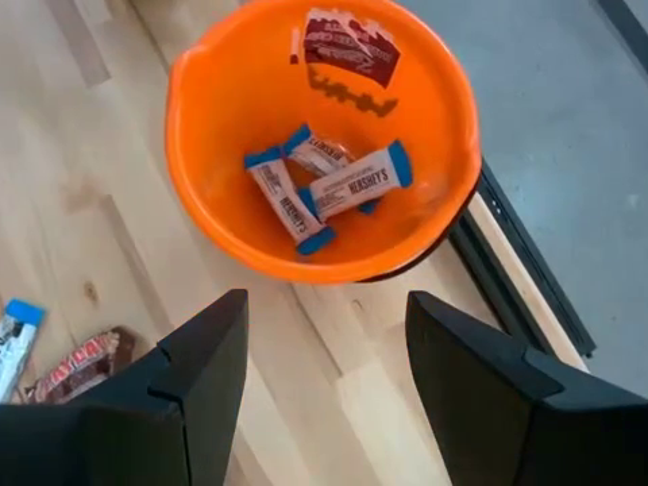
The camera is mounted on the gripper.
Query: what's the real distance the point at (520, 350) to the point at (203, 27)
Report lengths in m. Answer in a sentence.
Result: I'd say 0.399 m.
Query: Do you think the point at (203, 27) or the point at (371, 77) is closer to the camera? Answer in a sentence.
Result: It's the point at (371, 77).
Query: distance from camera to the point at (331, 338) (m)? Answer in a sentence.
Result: The depth is 0.347 m.
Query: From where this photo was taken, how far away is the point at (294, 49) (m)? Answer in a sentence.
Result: That's 0.281 m.
